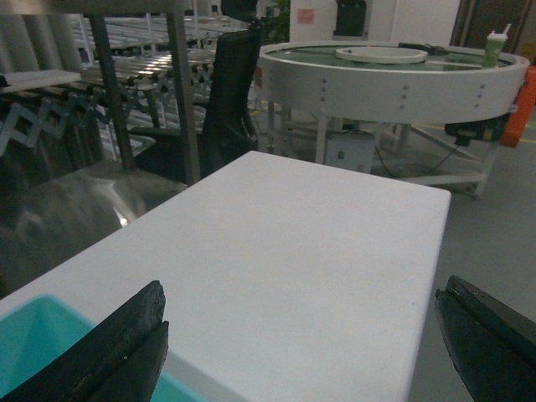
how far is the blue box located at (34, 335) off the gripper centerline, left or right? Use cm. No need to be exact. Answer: 23cm left.
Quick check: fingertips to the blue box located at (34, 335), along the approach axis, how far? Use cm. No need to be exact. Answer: 13cm.
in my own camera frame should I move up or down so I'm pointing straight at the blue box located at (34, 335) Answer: Down.
